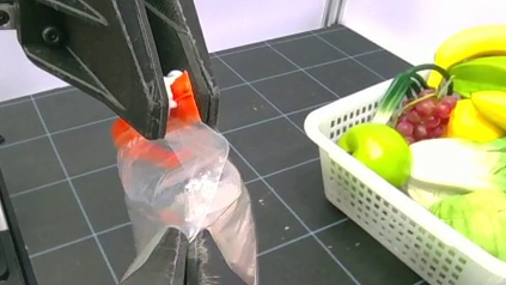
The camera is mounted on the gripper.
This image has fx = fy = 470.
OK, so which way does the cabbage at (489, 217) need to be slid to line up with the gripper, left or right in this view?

left

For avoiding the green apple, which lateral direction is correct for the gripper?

left

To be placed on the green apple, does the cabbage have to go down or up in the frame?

up

